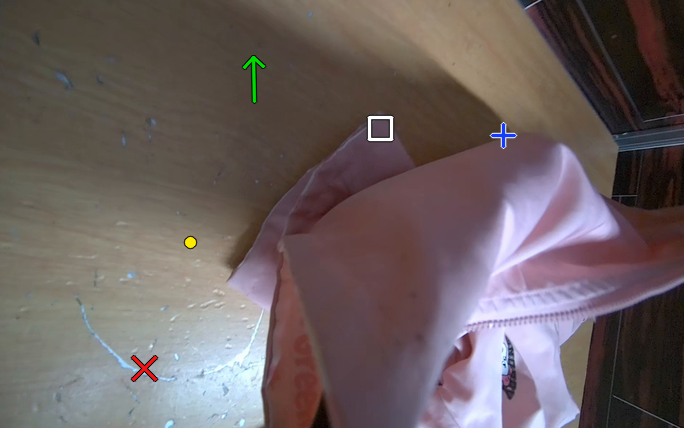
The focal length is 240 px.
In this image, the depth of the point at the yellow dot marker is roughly 16.2 centimeters.
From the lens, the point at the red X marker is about 15.3 centimeters away.
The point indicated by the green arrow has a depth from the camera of 17.6 centimeters.
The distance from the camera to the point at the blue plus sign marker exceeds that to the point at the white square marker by 10.5 centimeters.
